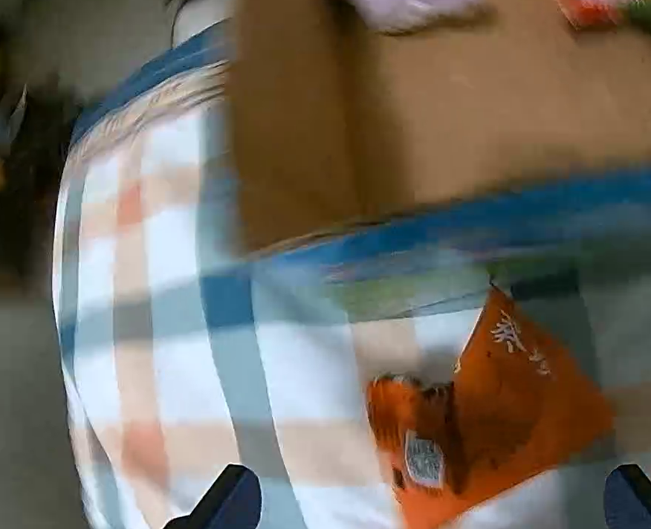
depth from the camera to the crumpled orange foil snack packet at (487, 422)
12.9 cm
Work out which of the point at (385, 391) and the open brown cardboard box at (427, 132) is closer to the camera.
the point at (385, 391)
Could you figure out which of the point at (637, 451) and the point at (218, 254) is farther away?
the point at (218, 254)
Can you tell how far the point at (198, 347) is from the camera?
21.0 cm
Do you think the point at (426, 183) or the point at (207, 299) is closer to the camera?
the point at (426, 183)
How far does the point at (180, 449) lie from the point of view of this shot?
20.2 cm
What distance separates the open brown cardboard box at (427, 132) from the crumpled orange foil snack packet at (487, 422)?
12.4 cm
